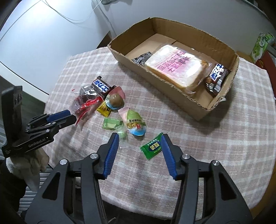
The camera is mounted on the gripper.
For the dark packet at pixel 142,58 versus the bread pack at pixel 174,68, the deeper object is the dark packet.
The distance between the lens and the dark green sachet at pixel 151,148 is 0.168 metres.
Seen from the camera, the cardboard box at pixel 222,96 lies at a depth of 0.108 metres.
The image puts the light green candy at pixel 111,123 at a depth of 0.206 metres.
The depth of pixel 120,21 is 0.539 metres.
The estimated depth of pixel 156,134 from the camera is 0.179 metres.
